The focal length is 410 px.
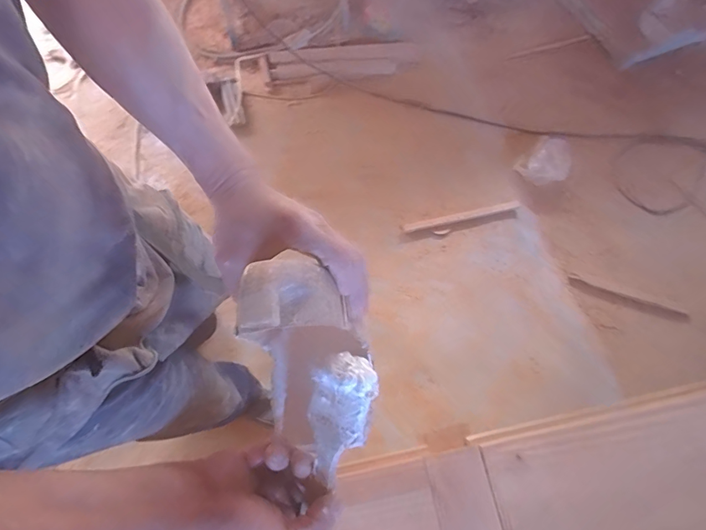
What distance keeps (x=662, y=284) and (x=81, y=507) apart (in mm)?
1860

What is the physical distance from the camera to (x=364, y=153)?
65.48 inches

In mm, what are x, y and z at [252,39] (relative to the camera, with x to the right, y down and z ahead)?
(-449, -1015, 1846)

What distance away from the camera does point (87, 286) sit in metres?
0.328

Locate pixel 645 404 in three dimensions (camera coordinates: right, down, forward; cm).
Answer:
(42.5, 20.2, 57.4)

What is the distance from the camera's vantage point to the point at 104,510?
275 millimetres

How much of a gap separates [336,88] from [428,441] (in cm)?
156.8

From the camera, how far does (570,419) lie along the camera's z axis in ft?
1.872

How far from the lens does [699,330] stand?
1449mm

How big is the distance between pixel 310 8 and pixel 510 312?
1.661m

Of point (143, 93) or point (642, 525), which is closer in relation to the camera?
point (143, 93)

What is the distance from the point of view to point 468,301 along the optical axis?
1.359 meters

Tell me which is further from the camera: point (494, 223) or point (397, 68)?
point (397, 68)

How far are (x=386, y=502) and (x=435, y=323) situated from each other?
850 mm

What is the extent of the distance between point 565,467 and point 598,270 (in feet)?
4.015

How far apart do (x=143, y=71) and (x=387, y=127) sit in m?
1.478

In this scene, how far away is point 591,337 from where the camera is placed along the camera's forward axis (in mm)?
1401

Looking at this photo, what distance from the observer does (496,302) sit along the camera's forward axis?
136.4cm

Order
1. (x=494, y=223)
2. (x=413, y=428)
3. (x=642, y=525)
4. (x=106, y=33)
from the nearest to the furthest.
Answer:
(x=106, y=33) < (x=642, y=525) < (x=413, y=428) < (x=494, y=223)

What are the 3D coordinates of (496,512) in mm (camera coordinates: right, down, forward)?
(184, 314, 511)

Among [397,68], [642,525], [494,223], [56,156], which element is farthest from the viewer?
[397,68]

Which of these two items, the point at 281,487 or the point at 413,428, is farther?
the point at 413,428

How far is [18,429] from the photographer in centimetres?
36.8
